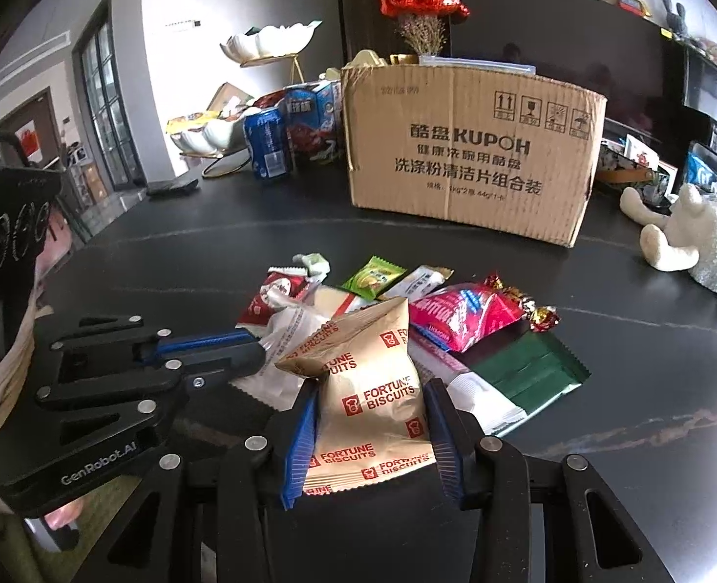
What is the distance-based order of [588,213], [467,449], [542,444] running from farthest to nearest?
[588,213] > [542,444] > [467,449]

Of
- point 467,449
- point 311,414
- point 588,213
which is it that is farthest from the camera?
point 588,213

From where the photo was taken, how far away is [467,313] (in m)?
0.16

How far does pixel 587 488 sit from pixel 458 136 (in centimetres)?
24.7

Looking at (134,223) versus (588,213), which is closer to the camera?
(588,213)

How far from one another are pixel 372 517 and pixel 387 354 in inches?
3.19

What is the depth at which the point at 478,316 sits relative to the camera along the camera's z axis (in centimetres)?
16.4

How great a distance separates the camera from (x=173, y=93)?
151.6 cm

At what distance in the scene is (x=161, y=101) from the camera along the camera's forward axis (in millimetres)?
1469

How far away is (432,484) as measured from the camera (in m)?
0.12

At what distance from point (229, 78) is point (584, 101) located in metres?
2.71

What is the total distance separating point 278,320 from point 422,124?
19.3cm

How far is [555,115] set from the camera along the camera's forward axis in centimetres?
16.3

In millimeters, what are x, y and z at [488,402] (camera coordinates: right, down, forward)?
(59, 50, 122)

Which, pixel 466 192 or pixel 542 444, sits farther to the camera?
pixel 466 192

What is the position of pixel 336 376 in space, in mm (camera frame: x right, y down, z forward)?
(-8, 29, 101)

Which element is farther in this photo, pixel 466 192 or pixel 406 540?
pixel 466 192

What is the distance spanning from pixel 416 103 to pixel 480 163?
0.07m

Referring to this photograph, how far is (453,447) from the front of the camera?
0.07 m

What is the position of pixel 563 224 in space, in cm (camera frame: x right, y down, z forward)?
(18.2, -6.2, 22.0)

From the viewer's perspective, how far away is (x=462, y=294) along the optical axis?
6.59 inches

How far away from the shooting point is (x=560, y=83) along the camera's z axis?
0.14 meters

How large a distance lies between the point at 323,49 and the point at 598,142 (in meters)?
3.77
